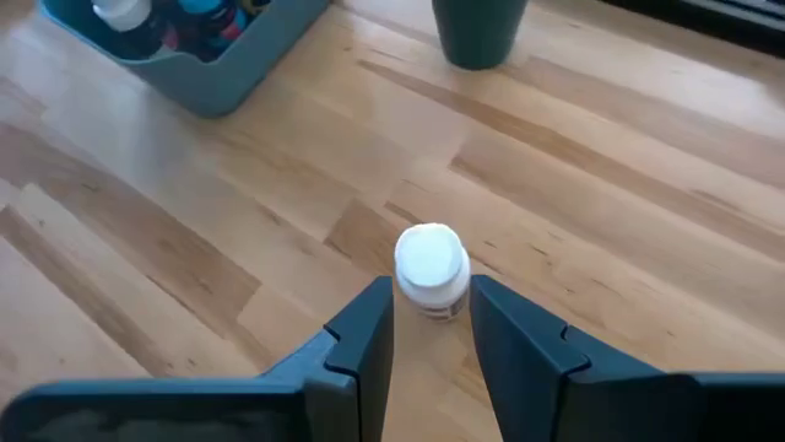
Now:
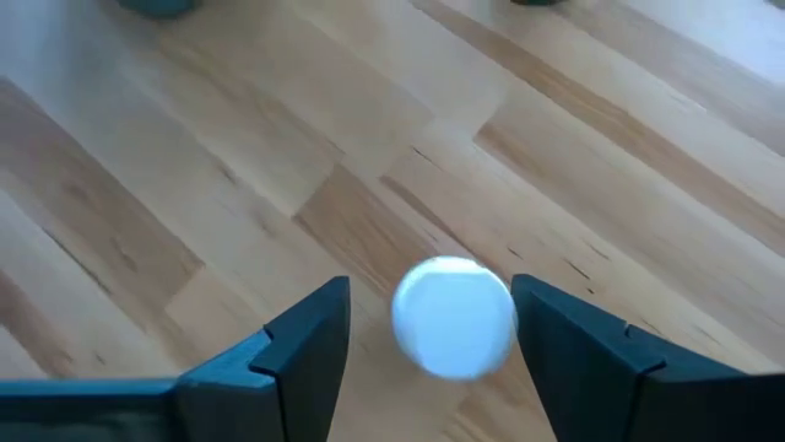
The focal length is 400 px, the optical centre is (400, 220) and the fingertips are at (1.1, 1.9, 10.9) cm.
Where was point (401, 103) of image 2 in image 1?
[393, 150]
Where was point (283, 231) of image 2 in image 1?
[318, 252]
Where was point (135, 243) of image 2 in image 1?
[210, 275]
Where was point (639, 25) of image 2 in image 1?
[560, 73]
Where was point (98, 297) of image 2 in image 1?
[187, 318]
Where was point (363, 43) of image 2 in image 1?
[360, 112]
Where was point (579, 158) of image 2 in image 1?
[529, 171]
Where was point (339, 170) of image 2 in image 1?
[354, 203]
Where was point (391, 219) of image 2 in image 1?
[396, 232]
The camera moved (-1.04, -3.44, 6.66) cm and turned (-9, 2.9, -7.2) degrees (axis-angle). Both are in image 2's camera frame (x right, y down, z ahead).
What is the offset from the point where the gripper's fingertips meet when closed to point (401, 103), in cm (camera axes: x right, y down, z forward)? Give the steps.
Match in image 1: (393, 150)
Lens distortion: small
Corrected for the turn = (393, 150) rotated by (9, -2.9, 7.2) degrees = (385, 81)
Shift in y = 81 - 103 = -22 px
Pixels from centre = 81 - 220 = -139 px
Depth = (focal length * move down - pixels from centre * move ahead) / shift = (400 * (-3.44) - (-139) * 6.66) / (-22) = (-1376 - (-925.74)) / (-22) = -450.26 / (-22) = 20.5 cm
Right of the camera = (x - centre x) * depth / focal length = (401 - 400) * 20.5 / 400 = 0.1 cm
Down from the camera = (y - centre y) * depth / focal length = (103 - 220) * 20.5 / 400 = -6.0 cm
From the fingertips = (right, down, depth) - fingertips = (0.1, -6.0, 20.5) - (1.1, 1.9, 10.9) = (-1.0, -7.9, 9.6) cm
If I closed now, would that point be between the fingertips? no
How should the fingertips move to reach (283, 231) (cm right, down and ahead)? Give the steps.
Match in image 1: (318, 252)
Lens distortion: small
Corrected for the turn = (318, 252) rotated by (9, -2.9, 7.2) degrees = (297, 177)
Shift in y = 177 - 231 = -54 px
Pixels from centre = 177 - 220 = -43 px
Depth = (focal length * move down - pixels from centre * move ahead) / shift = (400 * (-3.44) - (-43) * 6.66) / (-54) = (-1376 - (-286.38)) / (-54) = -1089.62 / (-54) = 20.2 cm
Right of the camera = (x - centre x) * depth / focal length = (283 - 400) * 20.2 / 400 = -5.9 cm
Down from the camera = (y - centre y) * depth / focal length = (231 - 220) * 20.2 / 400 = 0.6 cm
From the fingertips = (right, down, depth) - fingertips = (-5.9, 0.6, 20.2) - (1.1, 1.9, 10.9) = (-7.0, -1.3, 9.3) cm
If I closed now, would that point be between the fingertips? no
